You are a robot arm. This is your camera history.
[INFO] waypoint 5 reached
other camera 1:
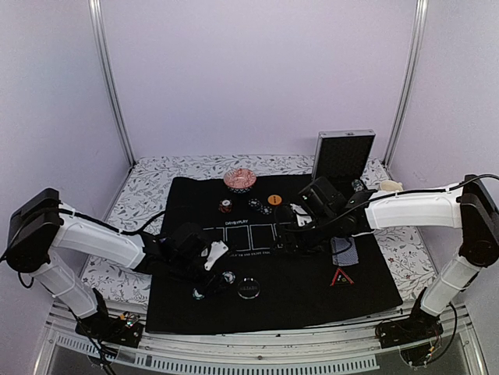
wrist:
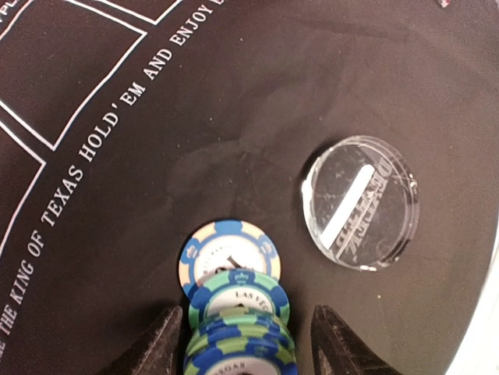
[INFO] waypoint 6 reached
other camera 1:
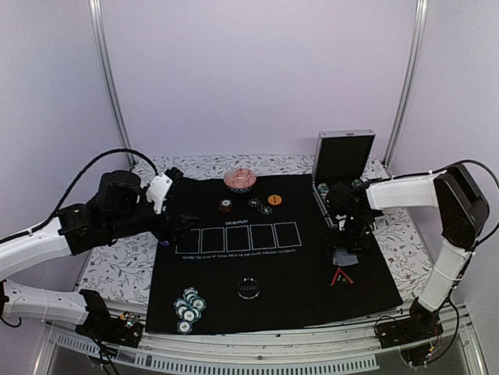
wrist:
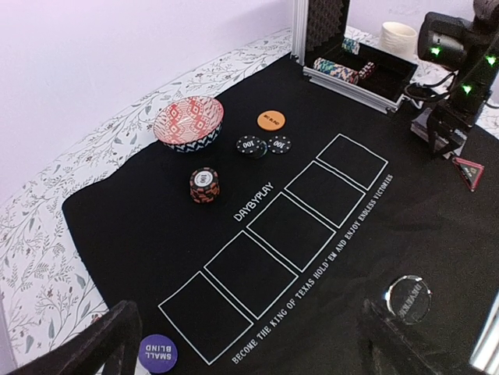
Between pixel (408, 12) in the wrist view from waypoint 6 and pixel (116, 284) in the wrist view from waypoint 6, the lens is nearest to pixel (116, 284) in the wrist view from waypoint 6.
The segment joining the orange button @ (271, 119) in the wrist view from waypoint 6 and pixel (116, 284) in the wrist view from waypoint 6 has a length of 14.2 inches.
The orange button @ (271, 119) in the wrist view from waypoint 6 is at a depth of 18.0 inches.
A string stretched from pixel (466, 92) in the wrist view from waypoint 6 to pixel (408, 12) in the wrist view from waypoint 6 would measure 19.2 inches.
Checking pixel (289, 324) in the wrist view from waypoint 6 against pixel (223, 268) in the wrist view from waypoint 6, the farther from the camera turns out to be pixel (223, 268) in the wrist view from waypoint 6.
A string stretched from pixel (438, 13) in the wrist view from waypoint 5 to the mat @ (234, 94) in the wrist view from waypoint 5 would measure 8.3 inches.
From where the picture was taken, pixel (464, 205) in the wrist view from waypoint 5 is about 5.1 inches away.
